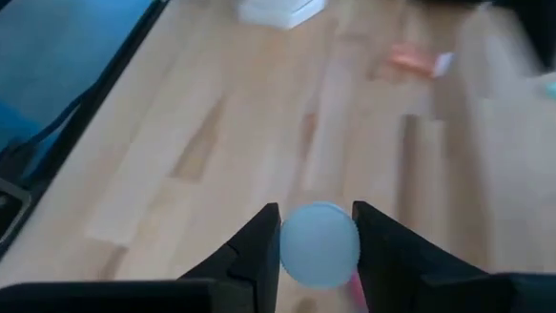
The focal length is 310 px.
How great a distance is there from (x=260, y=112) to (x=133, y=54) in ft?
0.56

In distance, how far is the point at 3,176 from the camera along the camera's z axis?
25.2 centimetres

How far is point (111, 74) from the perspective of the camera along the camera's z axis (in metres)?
0.35

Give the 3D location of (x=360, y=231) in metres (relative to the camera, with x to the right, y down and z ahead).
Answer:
(0.024, 0.022, 0.089)

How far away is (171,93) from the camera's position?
34.2 cm

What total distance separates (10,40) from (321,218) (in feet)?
6.66

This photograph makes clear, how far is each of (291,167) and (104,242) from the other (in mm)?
175

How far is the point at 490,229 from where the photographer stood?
27.1cm

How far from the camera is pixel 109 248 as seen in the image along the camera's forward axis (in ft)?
0.85

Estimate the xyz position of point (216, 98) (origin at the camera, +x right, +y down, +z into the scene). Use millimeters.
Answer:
(-66, -62, 339)

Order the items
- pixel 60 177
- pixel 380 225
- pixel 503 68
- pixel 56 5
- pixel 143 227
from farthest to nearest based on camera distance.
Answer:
pixel 56 5 > pixel 503 68 > pixel 60 177 > pixel 143 227 > pixel 380 225

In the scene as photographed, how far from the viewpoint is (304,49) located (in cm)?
37.8

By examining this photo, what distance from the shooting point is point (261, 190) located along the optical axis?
28.8 centimetres

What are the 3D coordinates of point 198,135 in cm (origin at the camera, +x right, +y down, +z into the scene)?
(-8.0, -2.2, 31.6)

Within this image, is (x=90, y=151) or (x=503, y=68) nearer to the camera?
(x=90, y=151)

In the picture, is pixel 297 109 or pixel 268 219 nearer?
pixel 268 219

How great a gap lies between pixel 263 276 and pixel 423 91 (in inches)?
13.49

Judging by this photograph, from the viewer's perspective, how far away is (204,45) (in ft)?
1.24

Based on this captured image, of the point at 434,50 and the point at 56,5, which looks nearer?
the point at 434,50

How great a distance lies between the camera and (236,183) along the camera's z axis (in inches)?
11.45

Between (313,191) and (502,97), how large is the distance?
9.93 inches

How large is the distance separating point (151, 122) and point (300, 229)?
0.27m

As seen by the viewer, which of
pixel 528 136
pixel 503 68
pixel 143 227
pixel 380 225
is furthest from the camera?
pixel 503 68
